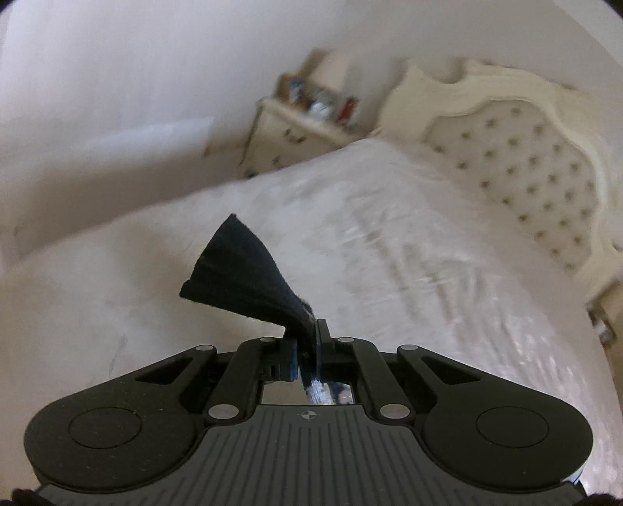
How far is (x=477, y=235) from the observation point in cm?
92.5

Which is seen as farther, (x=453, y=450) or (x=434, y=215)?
(x=434, y=215)

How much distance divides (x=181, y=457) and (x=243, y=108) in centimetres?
144.8

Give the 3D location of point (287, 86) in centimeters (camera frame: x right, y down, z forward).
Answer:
(-11.0, -86.3, 125.3)

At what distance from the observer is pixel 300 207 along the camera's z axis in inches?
21.28

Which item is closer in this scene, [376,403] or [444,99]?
[376,403]

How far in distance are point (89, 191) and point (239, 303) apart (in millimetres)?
1115

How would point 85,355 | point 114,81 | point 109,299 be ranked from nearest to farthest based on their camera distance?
point 85,355
point 109,299
point 114,81

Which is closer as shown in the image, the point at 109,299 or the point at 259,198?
the point at 109,299

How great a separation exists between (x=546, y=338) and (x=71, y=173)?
1.677m

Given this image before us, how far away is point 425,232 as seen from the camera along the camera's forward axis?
0.738 meters

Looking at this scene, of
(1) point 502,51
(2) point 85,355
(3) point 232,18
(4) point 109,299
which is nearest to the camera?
(2) point 85,355

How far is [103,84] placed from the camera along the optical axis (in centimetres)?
59.2

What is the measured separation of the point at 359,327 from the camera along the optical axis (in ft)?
1.300

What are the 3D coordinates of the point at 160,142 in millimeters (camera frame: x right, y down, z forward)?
(-602, -479, 993)

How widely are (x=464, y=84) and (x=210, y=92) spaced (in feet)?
3.903

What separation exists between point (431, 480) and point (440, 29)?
167.2cm

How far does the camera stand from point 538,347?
24.03 inches

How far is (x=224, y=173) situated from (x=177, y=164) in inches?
14.66

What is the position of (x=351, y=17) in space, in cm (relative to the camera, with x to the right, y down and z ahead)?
(22.4, -130.6, 113.0)

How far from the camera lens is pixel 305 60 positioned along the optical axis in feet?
4.085

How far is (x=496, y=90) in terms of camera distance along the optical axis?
102.4 cm

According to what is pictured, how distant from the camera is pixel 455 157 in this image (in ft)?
4.229
